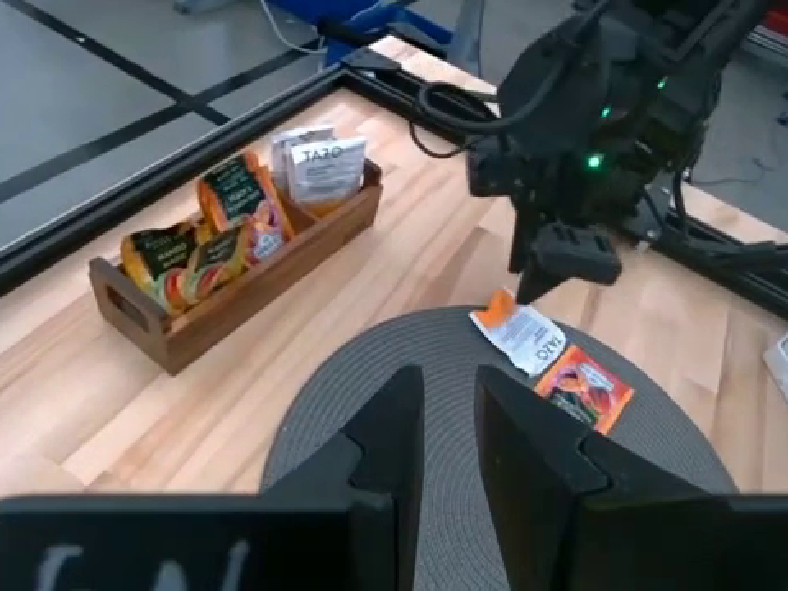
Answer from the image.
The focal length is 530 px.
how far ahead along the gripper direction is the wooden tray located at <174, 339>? 22.8 centimeters
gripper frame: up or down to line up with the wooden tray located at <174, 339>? down
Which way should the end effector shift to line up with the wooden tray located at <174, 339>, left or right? left
